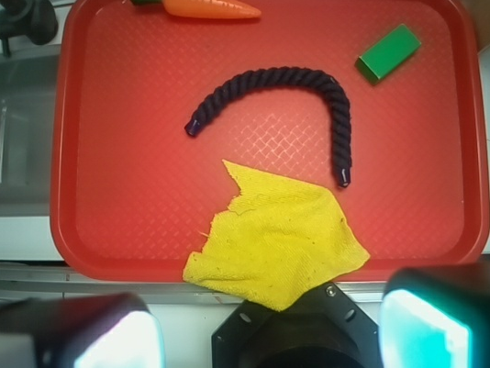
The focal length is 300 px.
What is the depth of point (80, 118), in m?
0.277
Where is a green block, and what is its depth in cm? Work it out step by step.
Location: (388, 53)
Endpoints: (378, 42), (397, 66)
Span in the image = √((397 − 378)² + (66 − 42)²) = 31 px
True span ≈ 2.9 cm
Distance = focal length × true span / span in the image = 300 × 2.9 / 31 = 28.1 cm
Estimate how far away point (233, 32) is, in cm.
28.2
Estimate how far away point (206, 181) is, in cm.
27.6
